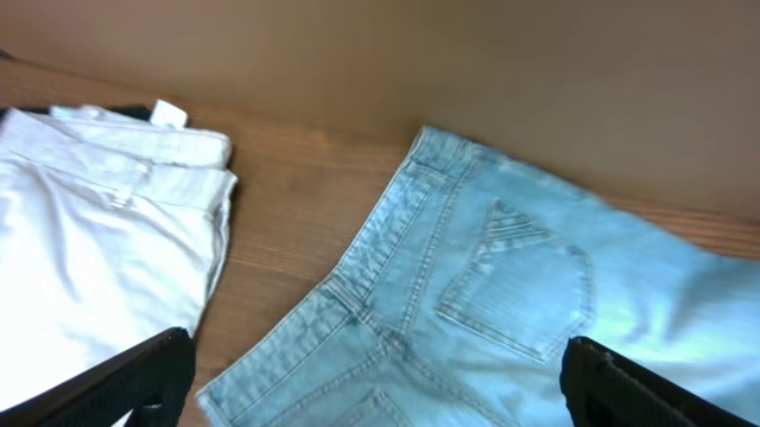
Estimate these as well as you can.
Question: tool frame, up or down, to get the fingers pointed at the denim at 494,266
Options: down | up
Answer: down

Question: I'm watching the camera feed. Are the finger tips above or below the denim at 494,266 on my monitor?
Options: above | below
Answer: below

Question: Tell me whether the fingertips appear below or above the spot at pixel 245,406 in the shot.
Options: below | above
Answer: above

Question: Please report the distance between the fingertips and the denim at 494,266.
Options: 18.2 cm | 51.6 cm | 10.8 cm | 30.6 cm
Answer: 30.6 cm

